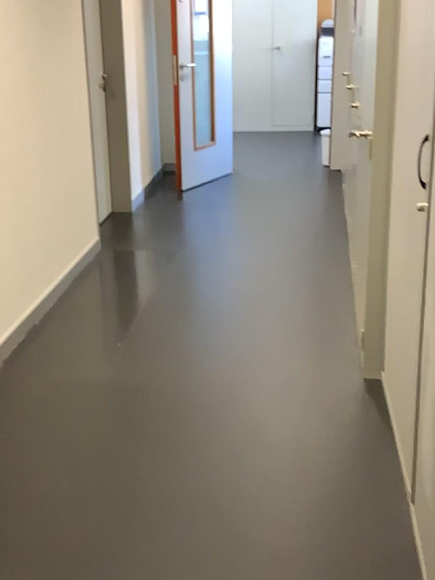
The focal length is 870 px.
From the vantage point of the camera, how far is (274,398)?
11.5 ft

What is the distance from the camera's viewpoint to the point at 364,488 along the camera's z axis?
2834mm

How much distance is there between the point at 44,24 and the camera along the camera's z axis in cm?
452

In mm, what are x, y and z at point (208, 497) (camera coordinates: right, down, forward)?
(-29, 669, 2813)

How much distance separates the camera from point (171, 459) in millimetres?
3048

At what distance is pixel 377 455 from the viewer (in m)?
3.04

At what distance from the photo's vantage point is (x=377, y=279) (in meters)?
3.71

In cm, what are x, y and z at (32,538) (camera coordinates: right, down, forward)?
(-56, 74, 260)

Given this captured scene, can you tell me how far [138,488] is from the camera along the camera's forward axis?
9.41 ft

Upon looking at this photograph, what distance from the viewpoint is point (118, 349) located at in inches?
158

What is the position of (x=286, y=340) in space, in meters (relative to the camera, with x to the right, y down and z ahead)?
(0.32, 0.24, 4.07)

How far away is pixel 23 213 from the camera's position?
14.1 ft
